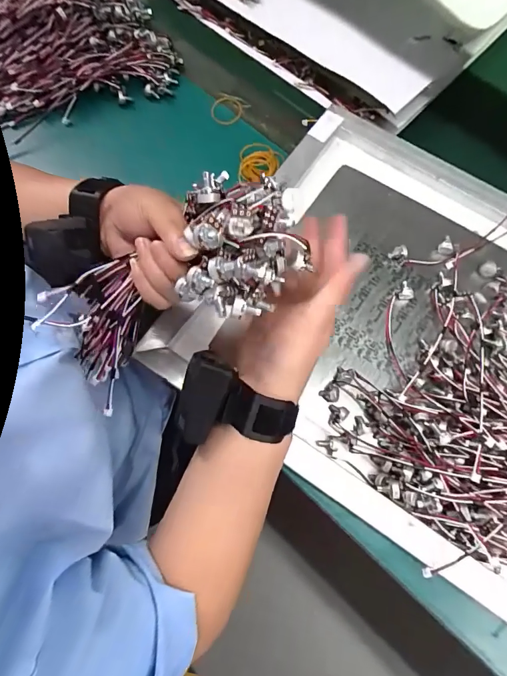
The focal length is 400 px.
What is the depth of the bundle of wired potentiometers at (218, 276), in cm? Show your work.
Endpoints: (78, 358), (285, 205)
True span ≈ 19.9 cm
Apparent span = sqrt((285 - 78)^2 + (358 - 205)^2) = 257 px
Depth = focal length * true span / apparent span = 400 * 19.9 / 257 = 31.0 cm
